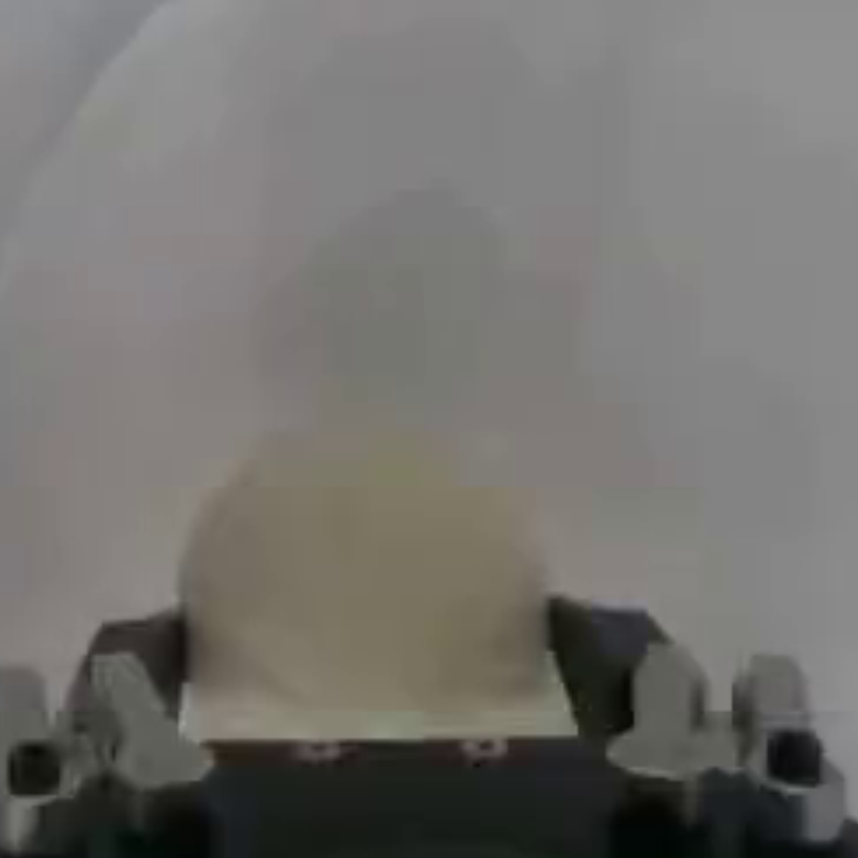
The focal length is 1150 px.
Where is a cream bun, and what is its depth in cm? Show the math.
Location: (365, 579)
Edge pixels: (180, 588), (544, 588)
Span in the image = 544 − 180 = 364 px
Actual span ≈ 6.3 cm
Depth = focal length × actual span / span in the image = 1150 × 6.3 / 364 = 19.9 cm
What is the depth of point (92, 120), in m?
0.226
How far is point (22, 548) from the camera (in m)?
0.240
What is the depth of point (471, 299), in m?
0.260
